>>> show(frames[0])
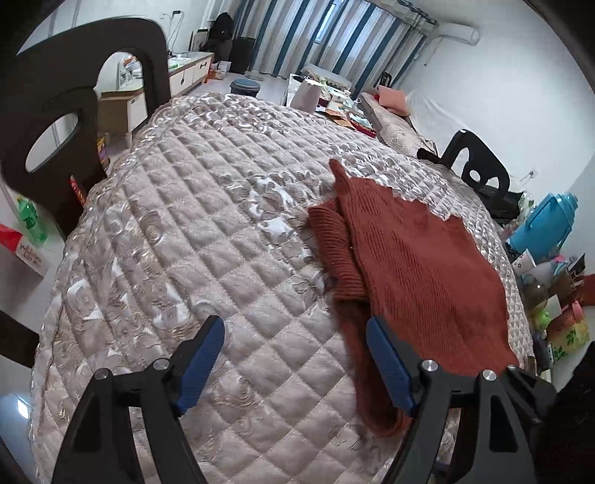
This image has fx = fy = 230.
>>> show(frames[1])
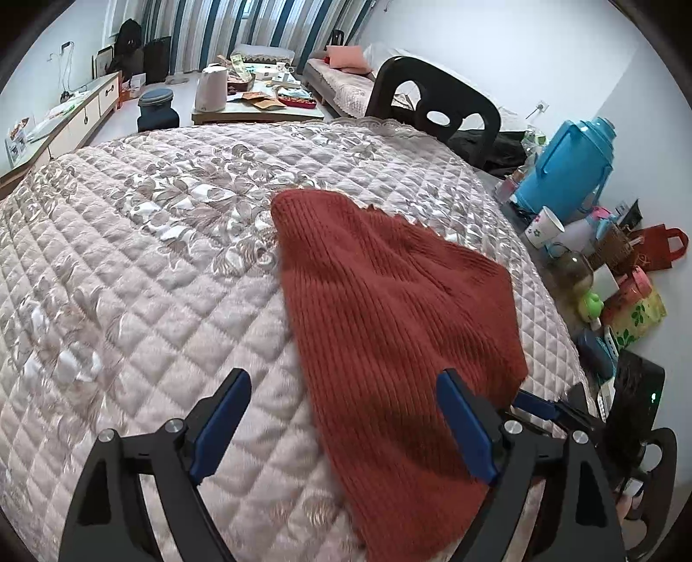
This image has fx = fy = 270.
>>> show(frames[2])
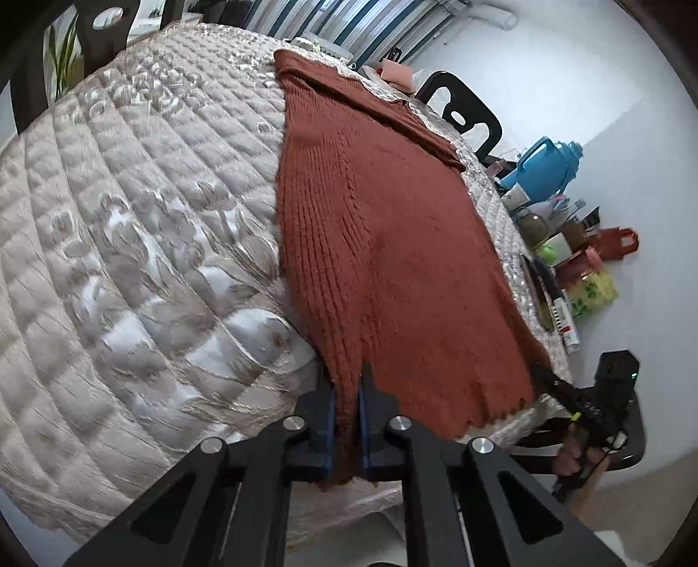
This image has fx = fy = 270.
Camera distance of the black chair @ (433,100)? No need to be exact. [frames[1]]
0.4 meters

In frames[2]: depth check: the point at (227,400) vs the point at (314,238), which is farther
the point at (314,238)

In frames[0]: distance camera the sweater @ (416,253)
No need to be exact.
0.2 meters

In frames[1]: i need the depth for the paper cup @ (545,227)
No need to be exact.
0.4 meters

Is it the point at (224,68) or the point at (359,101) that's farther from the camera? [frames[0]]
the point at (359,101)

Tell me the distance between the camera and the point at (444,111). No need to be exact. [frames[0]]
1.9 meters

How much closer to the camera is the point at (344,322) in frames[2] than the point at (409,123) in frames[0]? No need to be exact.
2.3 meters

